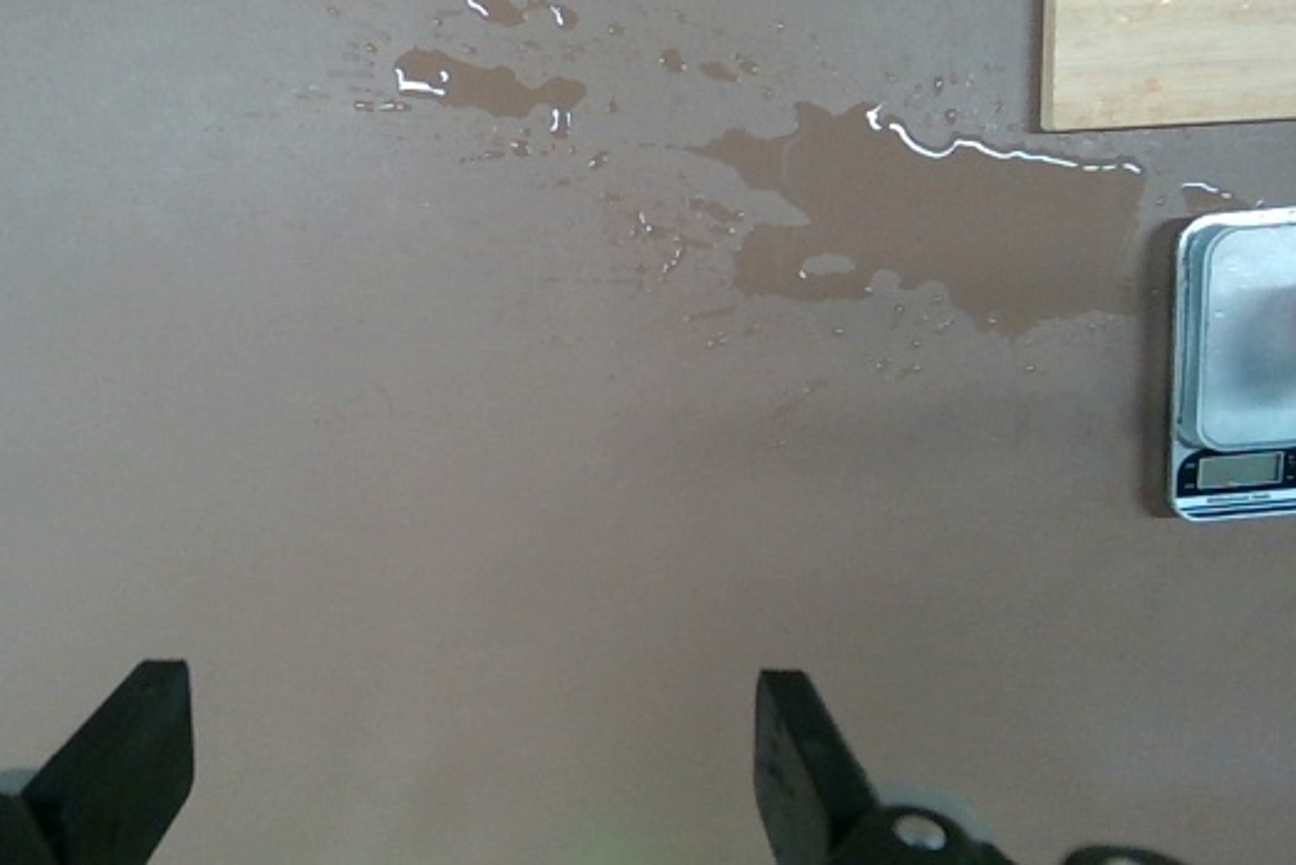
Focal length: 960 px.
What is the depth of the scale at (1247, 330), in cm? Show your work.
True size ≈ 20.3 cm
Edges: (1245, 214), (1245, 516)
Apparent size = 516 − 214 = 302 px
Distance = focal length × true size ÷ apparent size = 960 × 20.3 ÷ 302 = 64.5 cm
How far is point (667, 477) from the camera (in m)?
0.658
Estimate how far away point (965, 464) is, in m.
0.654
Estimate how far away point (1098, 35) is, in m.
0.590
